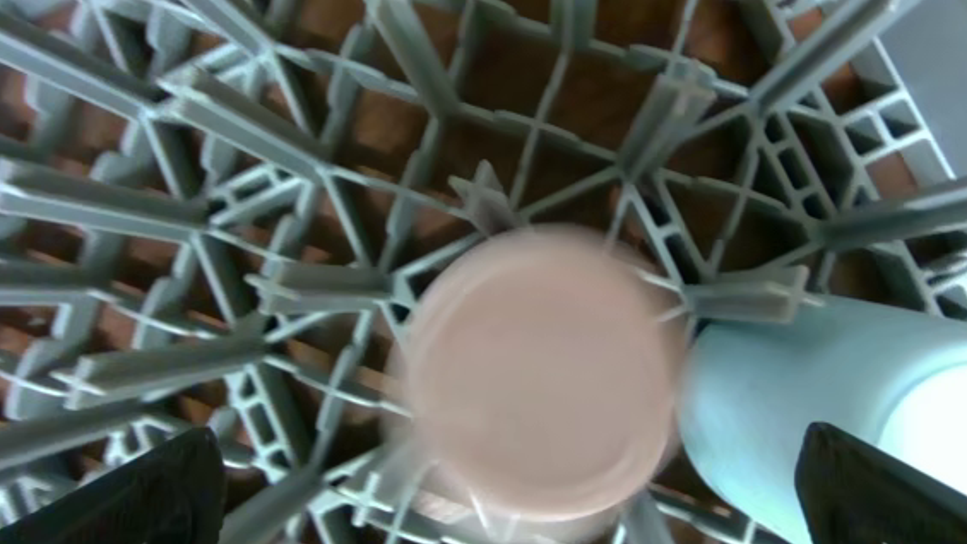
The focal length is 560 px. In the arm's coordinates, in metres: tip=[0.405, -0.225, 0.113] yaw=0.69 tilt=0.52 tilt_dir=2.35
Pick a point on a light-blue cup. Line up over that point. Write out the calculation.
Light-blue cup: pixel (846, 413)
Going straight down, the gripper lands at: (532, 393)
Error right in the image ≈ 0.068 m
Error up in the image ≈ 0.007 m (measured parallel to the ground, though from here the point appears below the landing spot)
Image right, in the arm's axes = (cos(yaw), sin(yaw)) = (cos(0.69), sin(0.69)) = (0.771, 0.637)
Image up, in the arm's axes = (-sin(yaw), cos(yaw)) = (-0.637, 0.771)
Move = error right × image right + error up × image up = 0.068 × (0.771, 0.637) + 0.007 × (-0.637, 0.771) = (0.048, 0.049) m
Goal = tip + move = (0.405, -0.225) + (0.048, 0.049) = (0.453, -0.176) m
Length of the move = √(0.048² + 0.049²) = 0.069 m
Lined up before the move (within 0.02 m)? 0.069 ≥ 0.02, so no
